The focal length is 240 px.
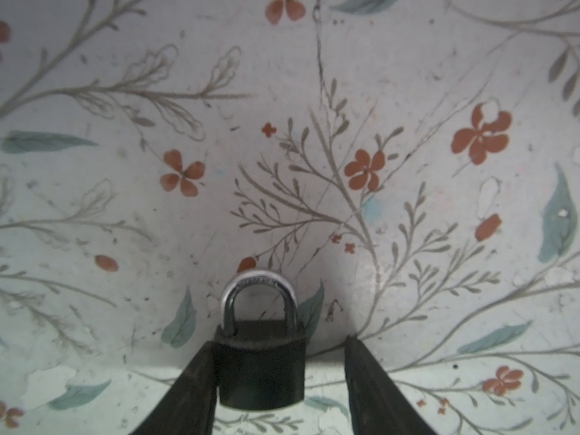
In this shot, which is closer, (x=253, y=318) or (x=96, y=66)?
(x=96, y=66)

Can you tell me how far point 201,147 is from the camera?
74 mm

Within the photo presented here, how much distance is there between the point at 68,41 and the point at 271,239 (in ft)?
0.26

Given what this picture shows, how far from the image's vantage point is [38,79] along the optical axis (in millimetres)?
68

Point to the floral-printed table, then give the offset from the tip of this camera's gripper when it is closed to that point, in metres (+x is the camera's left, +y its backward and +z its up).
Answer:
(447,264), offset (-0.059, 0.007, 0.035)

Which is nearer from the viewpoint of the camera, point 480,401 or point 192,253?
point 192,253

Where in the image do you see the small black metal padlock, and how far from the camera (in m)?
(262, 365), 0.082 m

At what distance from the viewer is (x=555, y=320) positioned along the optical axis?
95 millimetres

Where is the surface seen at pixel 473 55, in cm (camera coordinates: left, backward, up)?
(-5.2, -6.9, 4.3)

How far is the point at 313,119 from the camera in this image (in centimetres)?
7.3

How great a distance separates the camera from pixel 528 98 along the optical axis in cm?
7.2

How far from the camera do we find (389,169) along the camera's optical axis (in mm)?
77

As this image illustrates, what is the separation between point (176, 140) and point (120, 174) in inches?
0.85

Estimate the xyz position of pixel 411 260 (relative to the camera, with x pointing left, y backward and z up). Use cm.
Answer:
(-4.3, -8.7, -1.4)

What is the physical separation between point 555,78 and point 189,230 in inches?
4.67

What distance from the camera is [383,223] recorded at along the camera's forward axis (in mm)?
83

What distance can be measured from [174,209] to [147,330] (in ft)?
0.16

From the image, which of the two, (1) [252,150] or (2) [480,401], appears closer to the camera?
(1) [252,150]

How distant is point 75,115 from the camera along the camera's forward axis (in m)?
0.07
